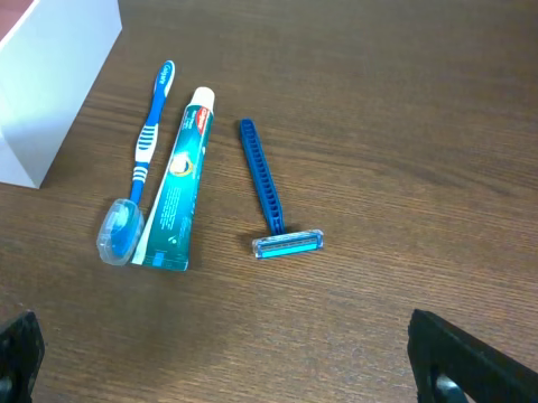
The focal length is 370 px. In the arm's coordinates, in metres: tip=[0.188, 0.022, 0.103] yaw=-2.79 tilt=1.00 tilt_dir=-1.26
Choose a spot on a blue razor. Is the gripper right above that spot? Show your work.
Blue razor: at (283, 244)
Spot straight below the gripper: (203, 383)
Error right in the picture ≈ 0.044 m
Error up in the picture ≈ 0.074 m
Picture right, in the arm's axes = (cos(yaw), sin(yaw)) = (cos(-2.79), sin(-2.79)) = (-0.939, -0.344)
Picture up, in the arm's axes = (-sin(yaw), cos(yaw)) = (0.344, -0.939)
Move = error right × picture right + error up × picture up = 0.044 × (-0.939, -0.344) + 0.074 × (0.344, -0.939) = (-0.016, -0.085) m
Goal = tip + move = (0.188, 0.022) + (-0.016, -0.085) = (0.172, -0.063) m
Length of the move = √((-0.016)² + (-0.085)²) = 0.086 m
Lined up (within 0.02 m)? 0.086 ≥ 0.02, so no
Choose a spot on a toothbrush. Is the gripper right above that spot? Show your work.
Toothbrush: at (121, 230)
Spot straight below the gripper: (203, 383)
Error right in the picture ≈ -0.051 m
Error up in the picture ≈ 0.078 m
Picture right, in the arm's axes = (cos(yaw), sin(yaw)) = (cos(-2.79), sin(-2.79)) = (-0.939, -0.344)
Picture up, in the arm's axes = (-sin(yaw), cos(yaw)) = (0.344, -0.939)
Move = error right × picture right + error up × picture up = -0.051 × (-0.939, -0.344) + 0.078 × (0.344, -0.939) = (0.075, -0.056) m
Goal = tip + move = (0.188, 0.022) + (0.075, -0.056) = (0.263, -0.034) m
Length of the move = √(0.075² + (-0.056)²) = 0.094 m
Lined up (within 0.02 m)? 0.094 ≥ 0.02, so no
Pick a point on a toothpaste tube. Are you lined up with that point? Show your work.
Toothpaste tube: at (164, 246)
Spot straight below the gripper: (203, 383)
Error right in the picture ≈ -0.027 m
Error up in the picture ≈ 0.073 m
Picture right, in the arm's axes = (cos(yaw), sin(yaw)) = (cos(-2.79), sin(-2.79)) = (-0.939, -0.344)
Picture up, in the arm's axes = (-sin(yaw), cos(yaw)) = (0.344, -0.939)
Move = error right × picture right + error up × picture up = -0.027 × (-0.939, -0.344) + 0.073 × (0.344, -0.939) = (0.050, -0.059) m
Goal = tip + move = (0.188, 0.022) + (0.050, -0.059) = (0.238, -0.037) m
Length of the move = √(0.050² + (-0.059)²) = 0.077 m
Lined up (within 0.02 m)? 0.077 ≥ 0.02, so no
